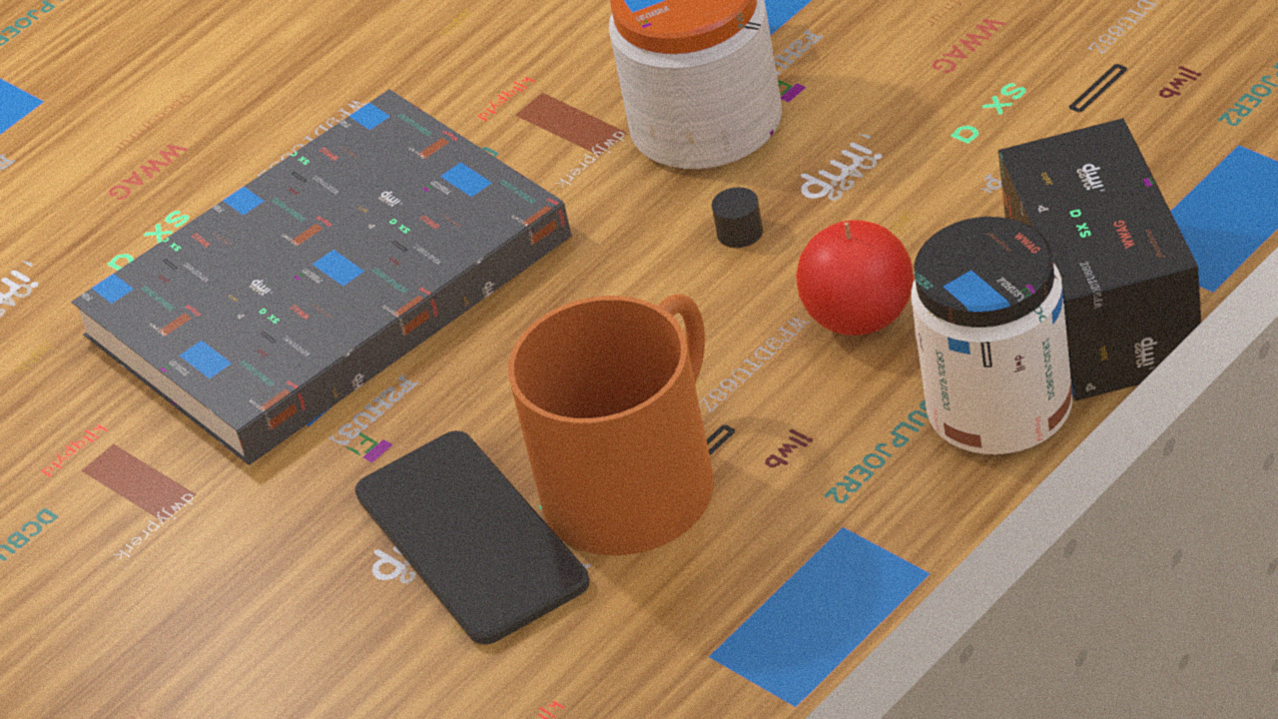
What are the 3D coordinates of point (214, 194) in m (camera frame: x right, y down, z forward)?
(-0.249, -0.097, 2.012)

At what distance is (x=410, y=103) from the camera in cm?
200.2

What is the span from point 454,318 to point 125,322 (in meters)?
0.182

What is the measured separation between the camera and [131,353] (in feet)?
6.224

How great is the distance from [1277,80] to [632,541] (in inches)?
18.95

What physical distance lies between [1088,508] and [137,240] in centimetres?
96.0

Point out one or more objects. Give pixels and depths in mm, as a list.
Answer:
- mug (627,454): 1705 mm
- phone (471,537): 1768 mm

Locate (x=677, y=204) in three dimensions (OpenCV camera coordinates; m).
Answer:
(0.022, -0.088, 1.942)

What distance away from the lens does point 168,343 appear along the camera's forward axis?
1884 millimetres

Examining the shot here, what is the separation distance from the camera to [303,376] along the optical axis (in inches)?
72.75

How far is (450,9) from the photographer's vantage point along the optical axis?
2105 millimetres

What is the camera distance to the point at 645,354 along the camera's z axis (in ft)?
5.808

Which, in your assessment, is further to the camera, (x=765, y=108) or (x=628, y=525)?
(x=765, y=108)

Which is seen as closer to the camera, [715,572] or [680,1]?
[715,572]

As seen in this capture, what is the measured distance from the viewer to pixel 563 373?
5.825 ft

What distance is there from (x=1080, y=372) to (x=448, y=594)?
0.344 meters

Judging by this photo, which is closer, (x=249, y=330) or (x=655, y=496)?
(x=655, y=496)

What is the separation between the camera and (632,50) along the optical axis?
1.914 meters
